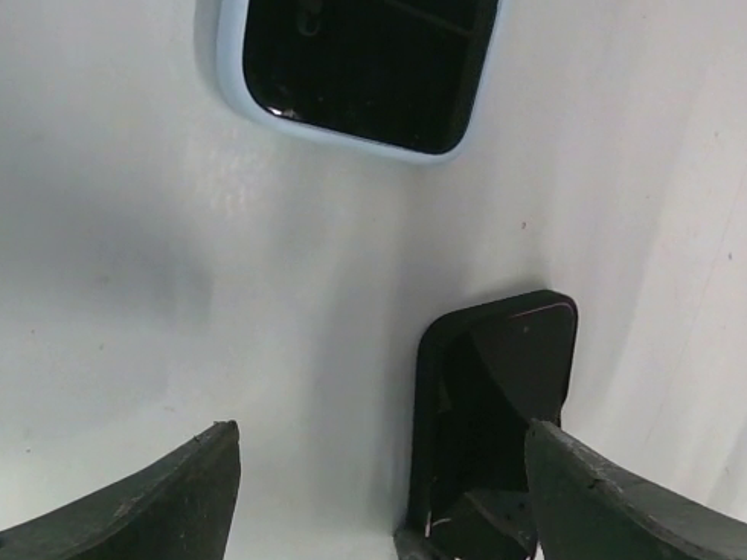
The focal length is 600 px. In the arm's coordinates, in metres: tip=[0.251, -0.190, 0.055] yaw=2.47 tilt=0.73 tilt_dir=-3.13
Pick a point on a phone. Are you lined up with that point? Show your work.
Phone: pixel (375, 74)
Where the gripper would land if it went straight down: (295, 368)
Offset right in the picture ≈ 0.023 m
Offset up in the picture ≈ 0.082 m
Picture right, in the arm's axes = (cos(yaw), sin(yaw)) = (cos(2.47), sin(2.47)) = (-0.783, 0.622)
Picture up, in the arm's axes = (-sin(yaw), cos(yaw)) = (-0.622, -0.783)
Move = offset right * picture right + offset up * picture up = 0.023 * (-0.783, 0.622) + 0.082 * (-0.622, -0.783) = (-0.069, -0.050) m
Target = tip + move = (0.251, -0.190) + (-0.069, -0.050) = (0.182, -0.240) m
Length of the move = sqrt((-0.069)^2 + (-0.050)^2) = 0.085 m
Lined up (within 0.02 m)? 0.085 >= 0.02, so no
